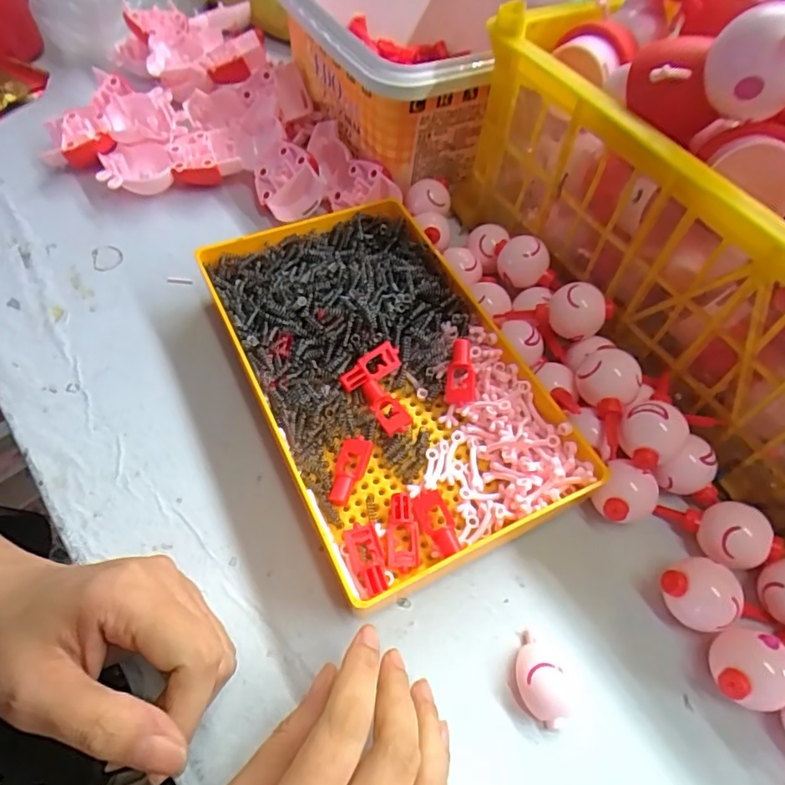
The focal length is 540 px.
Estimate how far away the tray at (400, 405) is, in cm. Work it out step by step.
Opposite edges: (309, 218), (478, 555)
Real size ~ 22.7 cm
Size in the image = sqrt((478 - 309)**2 + (555 - 218)**2) = 377 px
Depth = focal length * real size / size in the image = 540 * 22.7 / 377 = 32.5 cm
